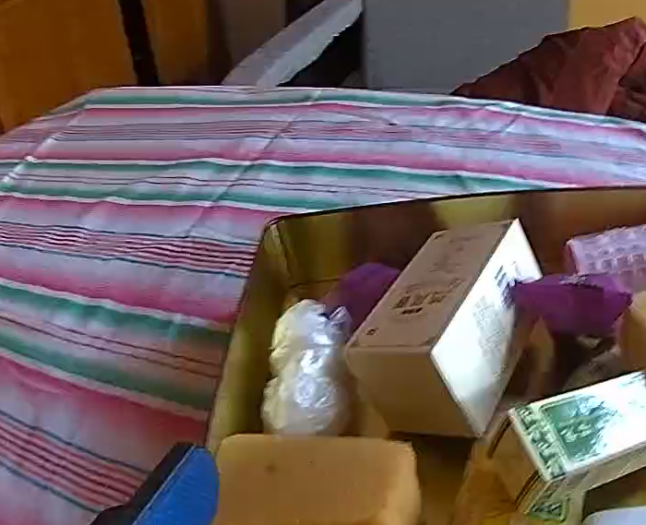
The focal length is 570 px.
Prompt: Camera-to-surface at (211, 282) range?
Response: approx. 37.4 cm

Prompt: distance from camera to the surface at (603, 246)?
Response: approx. 27.9 cm

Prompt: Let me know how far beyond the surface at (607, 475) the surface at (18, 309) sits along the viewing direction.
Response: approx. 21.0 cm

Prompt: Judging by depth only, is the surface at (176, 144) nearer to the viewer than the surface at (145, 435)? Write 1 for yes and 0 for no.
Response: 0

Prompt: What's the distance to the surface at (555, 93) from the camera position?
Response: approx. 54.5 cm

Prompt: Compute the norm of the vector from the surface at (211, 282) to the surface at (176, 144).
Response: approx. 22.6 cm

